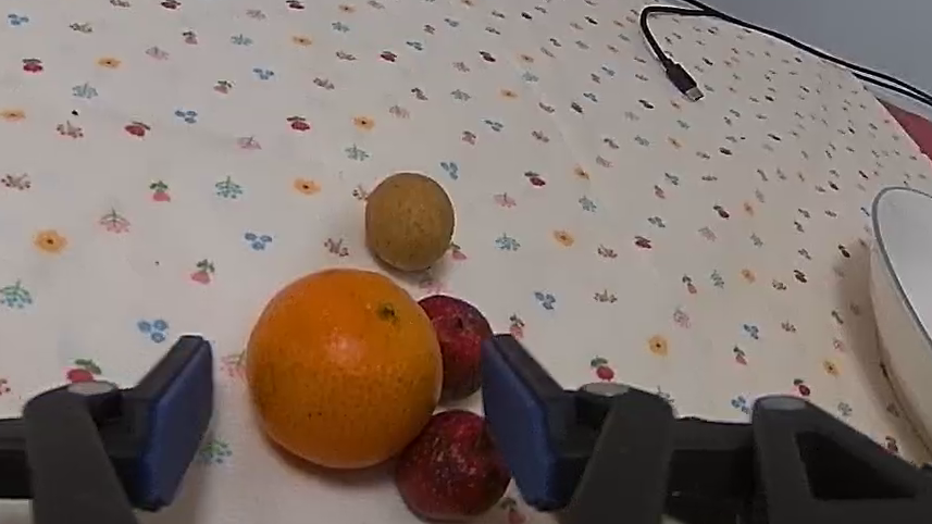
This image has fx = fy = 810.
I'd like to know the width of the round orange citrus fruit at pixel [344, 360].
A: 37.2 centimeters
B: 17.6 centimeters
C: 8.3 centimeters
D: 3.9 centimeters
D: 3.9 centimeters
depth of the red apple at pixel [452, 473]
A: 15.9 centimeters
B: 10.7 centimeters
C: 4.9 centimeters
D: 7.3 centimeters
A: 15.9 centimeters
